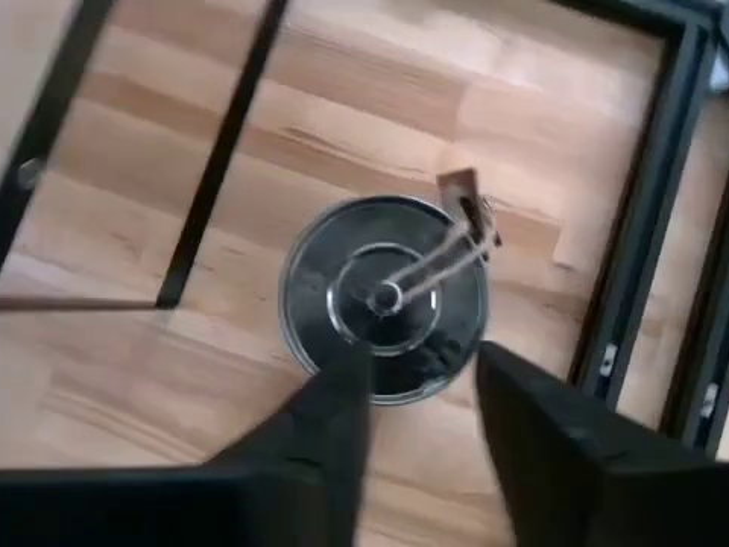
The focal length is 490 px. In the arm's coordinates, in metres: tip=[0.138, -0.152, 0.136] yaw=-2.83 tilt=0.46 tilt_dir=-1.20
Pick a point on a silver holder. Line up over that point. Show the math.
Silver holder: pixel (383, 297)
Going straight down, the gripper lands at: (421, 346)
Gap right in the picture ~ -0.013 m
Gap up in the picture ~ 0.018 m
Picture right, in the arm's axes = (cos(yaw), sin(yaw)) = (cos(-2.83), sin(-2.83)) = (-0.952, -0.307)
Picture up, in the arm's axes = (-sin(yaw), cos(yaw)) = (0.307, -0.952)
Move = gap right * picture right + gap up * picture up = -0.013 * (-0.952, -0.307) + 0.018 * (0.307, -0.952) = (0.018, -0.013) m
Target = tip + move = (0.138, -0.152) + (0.018, -0.013) = (0.156, -0.165) m
Distance to move = sqrt(0.018**2 + (-0.013)**2) = 0.022 m
Lined up before the move (within 0.02 m)? 0.022 >= 0.02, so no
